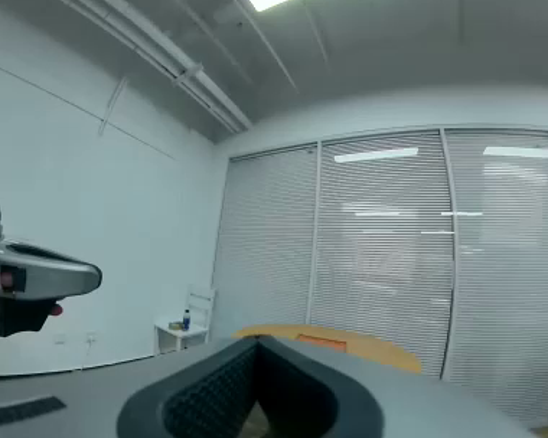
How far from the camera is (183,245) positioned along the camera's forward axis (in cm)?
234.1

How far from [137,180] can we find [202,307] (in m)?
1.50

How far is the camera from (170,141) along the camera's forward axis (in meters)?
2.21

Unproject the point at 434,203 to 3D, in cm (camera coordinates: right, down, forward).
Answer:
(127.5, -13.4, 152.5)

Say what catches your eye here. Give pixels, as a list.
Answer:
- box (319,337)

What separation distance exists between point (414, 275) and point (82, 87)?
10.248ft

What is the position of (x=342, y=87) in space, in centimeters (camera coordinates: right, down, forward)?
(75.7, -145.4, 217.4)

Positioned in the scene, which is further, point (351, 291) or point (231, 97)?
point (231, 97)

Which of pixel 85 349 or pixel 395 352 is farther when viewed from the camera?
pixel 85 349

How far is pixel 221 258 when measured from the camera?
2336mm

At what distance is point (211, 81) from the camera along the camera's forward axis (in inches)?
77.46

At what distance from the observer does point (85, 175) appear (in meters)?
1.44

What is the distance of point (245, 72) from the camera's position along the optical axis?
8.282 ft

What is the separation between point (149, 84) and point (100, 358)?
107.51 inches

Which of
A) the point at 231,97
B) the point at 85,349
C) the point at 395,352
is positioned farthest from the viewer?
the point at 231,97

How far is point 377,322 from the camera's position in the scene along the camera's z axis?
149.9 centimetres

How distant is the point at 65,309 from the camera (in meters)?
1.22

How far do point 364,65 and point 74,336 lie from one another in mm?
3864
